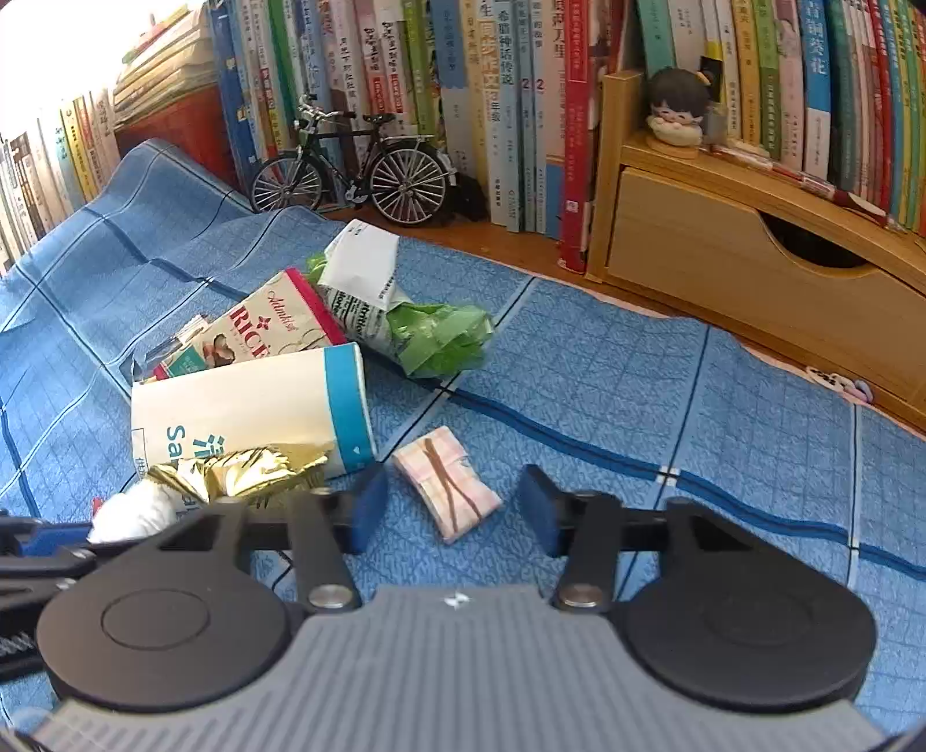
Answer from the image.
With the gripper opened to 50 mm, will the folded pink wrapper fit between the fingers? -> yes
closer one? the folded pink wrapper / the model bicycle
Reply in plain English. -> The folded pink wrapper is the nearer one.
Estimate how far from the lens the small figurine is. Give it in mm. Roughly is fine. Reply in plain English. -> It's 178 mm away.
